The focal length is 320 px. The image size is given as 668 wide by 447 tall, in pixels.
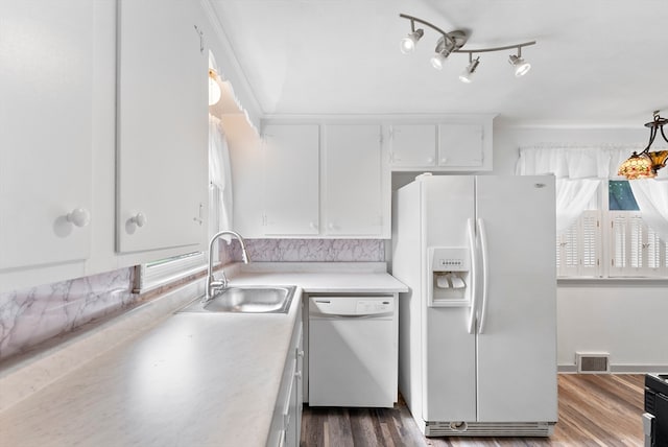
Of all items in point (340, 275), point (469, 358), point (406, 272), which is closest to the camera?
point (469, 358)

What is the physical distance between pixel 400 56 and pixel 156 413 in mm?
1907

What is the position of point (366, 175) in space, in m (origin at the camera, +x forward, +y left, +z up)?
(2.74, -0.28, 0.41)

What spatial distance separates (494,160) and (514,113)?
1.67 ft

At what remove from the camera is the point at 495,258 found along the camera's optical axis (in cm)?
203

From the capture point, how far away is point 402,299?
97.9 inches

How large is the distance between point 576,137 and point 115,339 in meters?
3.91

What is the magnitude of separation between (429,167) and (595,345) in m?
2.30

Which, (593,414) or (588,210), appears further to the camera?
(588,210)

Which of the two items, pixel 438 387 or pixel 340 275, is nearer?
pixel 438 387

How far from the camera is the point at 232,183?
8.94ft

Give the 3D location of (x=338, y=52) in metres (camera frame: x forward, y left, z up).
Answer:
(1.76, -0.03, 0.94)

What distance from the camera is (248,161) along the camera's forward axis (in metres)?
2.73

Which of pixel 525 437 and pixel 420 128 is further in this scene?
pixel 420 128

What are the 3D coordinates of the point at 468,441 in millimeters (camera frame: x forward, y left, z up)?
(2041, -855, -1388)

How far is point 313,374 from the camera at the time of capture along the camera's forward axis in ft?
7.48

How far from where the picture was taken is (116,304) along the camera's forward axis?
3.99 ft

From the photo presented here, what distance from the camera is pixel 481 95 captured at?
2354mm

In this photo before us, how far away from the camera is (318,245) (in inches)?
119

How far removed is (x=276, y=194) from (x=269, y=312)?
1.38 metres

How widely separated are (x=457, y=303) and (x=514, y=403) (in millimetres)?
730

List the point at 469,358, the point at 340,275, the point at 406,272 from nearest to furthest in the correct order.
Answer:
1. the point at 469,358
2. the point at 406,272
3. the point at 340,275

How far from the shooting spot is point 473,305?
1990 mm
